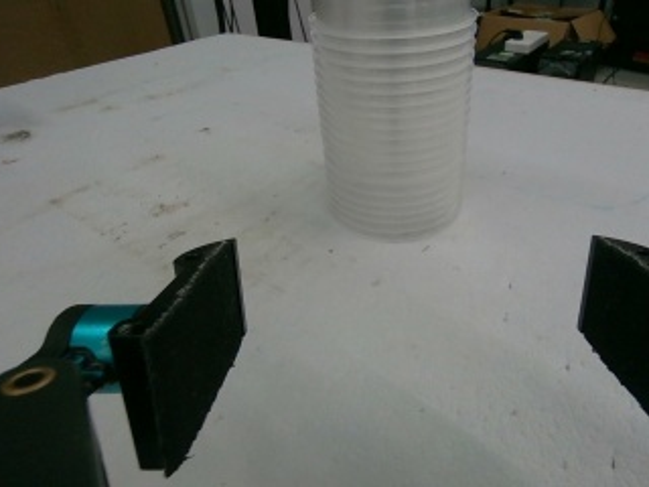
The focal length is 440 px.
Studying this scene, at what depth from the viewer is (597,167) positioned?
0.24 m

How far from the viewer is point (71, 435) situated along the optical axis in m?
0.05

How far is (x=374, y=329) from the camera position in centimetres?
16.5

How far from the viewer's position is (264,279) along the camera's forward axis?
0.643ft

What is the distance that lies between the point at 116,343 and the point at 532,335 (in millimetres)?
137

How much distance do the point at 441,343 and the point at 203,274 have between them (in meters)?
0.10

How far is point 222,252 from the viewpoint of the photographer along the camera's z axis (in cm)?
9.3

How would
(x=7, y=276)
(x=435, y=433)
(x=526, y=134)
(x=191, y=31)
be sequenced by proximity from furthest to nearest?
(x=191, y=31)
(x=526, y=134)
(x=7, y=276)
(x=435, y=433)

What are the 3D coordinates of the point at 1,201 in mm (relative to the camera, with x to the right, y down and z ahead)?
(-195, -25, 284)

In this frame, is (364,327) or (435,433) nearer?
(435,433)

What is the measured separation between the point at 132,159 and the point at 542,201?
0.874 ft

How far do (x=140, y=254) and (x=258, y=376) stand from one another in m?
0.10

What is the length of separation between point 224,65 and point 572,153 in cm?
39.1

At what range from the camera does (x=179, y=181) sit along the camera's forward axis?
0.28 meters

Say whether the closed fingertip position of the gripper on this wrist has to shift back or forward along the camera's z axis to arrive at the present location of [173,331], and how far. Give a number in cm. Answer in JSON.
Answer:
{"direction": "back", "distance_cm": 3.7}

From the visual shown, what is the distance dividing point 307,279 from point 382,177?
55mm

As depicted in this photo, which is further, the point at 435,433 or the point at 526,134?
the point at 526,134

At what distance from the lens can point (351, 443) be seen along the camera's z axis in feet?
0.43

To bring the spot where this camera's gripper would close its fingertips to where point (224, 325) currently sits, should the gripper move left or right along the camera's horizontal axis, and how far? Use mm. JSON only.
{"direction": "left", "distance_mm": 39}

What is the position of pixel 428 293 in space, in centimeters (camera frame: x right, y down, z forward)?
(4.3, 2.0, 17.7)

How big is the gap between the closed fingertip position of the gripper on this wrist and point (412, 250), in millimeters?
92

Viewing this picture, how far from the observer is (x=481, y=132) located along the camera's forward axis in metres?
0.30

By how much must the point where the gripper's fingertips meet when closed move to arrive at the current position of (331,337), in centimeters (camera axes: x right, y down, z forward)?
(-1.6, 2.9, 5.3)

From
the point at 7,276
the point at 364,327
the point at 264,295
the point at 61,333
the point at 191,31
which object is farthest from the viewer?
the point at 191,31

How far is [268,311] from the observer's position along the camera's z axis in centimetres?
18.0

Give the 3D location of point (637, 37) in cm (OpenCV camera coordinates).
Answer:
(152.3, -100.4, 199.7)
